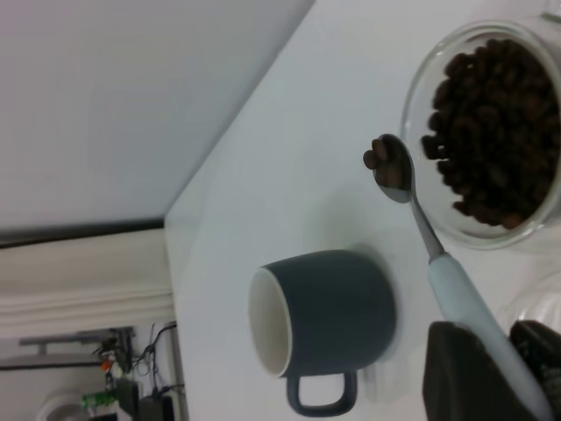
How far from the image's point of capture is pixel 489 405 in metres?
0.089

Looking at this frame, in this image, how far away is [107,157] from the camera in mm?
698

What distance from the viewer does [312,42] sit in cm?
45.5

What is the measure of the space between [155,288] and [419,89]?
2.650ft

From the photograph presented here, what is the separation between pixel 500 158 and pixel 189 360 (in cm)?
77.8

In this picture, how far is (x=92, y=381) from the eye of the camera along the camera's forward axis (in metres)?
2.509

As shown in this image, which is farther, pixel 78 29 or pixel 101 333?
pixel 101 333

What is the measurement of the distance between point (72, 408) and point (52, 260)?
6.063ft

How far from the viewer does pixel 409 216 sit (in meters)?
0.360

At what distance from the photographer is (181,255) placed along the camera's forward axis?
904 millimetres

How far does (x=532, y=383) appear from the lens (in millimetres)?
112

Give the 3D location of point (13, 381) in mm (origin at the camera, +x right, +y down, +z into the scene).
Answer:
(-1161, 735, 2383)

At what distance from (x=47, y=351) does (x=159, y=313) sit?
1623 millimetres

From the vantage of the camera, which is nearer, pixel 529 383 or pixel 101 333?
pixel 529 383

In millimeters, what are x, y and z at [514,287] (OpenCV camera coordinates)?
(128, 39, 287)

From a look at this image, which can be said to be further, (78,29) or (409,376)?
(78,29)

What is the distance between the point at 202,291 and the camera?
2.641ft
